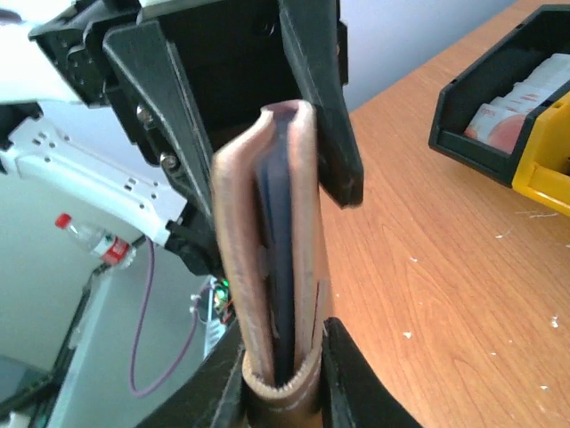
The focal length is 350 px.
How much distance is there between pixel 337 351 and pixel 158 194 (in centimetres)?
38.4

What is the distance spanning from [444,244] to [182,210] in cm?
29.8

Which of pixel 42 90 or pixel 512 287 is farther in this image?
pixel 512 287

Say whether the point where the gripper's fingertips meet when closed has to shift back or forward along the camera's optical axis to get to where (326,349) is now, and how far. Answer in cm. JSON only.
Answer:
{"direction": "back", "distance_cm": 2.6}

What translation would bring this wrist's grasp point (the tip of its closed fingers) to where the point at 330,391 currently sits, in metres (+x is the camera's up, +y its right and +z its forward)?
(0.004, 0.006, -0.039)

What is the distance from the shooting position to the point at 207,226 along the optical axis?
1.398 feet

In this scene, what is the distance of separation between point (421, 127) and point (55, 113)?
2.027 ft

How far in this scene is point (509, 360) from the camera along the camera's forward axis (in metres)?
0.266

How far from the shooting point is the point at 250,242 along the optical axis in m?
0.061

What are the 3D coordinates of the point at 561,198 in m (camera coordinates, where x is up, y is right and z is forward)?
(0.011, 0.225, 0.280)

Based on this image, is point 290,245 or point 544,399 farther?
point 544,399

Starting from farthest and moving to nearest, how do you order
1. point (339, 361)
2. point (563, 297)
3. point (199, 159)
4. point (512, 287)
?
point (512, 287)
point (563, 297)
point (199, 159)
point (339, 361)

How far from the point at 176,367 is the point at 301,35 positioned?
499 millimetres

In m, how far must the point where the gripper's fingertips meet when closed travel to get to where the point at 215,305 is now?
0.440

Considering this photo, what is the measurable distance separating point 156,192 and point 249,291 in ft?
1.258

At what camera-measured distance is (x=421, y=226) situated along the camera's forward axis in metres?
0.390

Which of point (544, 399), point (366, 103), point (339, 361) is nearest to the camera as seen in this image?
point (339, 361)

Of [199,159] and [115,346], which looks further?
[115,346]

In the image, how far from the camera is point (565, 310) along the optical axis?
0.264 meters

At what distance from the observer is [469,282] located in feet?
1.050

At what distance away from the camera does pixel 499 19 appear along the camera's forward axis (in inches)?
21.21

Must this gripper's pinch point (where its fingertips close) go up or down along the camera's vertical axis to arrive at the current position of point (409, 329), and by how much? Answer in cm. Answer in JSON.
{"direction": "down", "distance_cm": 7.8}

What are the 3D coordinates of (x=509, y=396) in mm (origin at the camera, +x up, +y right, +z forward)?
(-135, 165, 253)

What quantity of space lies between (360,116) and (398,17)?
0.190m

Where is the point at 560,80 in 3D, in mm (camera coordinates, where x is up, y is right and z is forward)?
(137, 288, 360)

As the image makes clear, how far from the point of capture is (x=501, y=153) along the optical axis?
328 millimetres

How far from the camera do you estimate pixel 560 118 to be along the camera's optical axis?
28.4cm
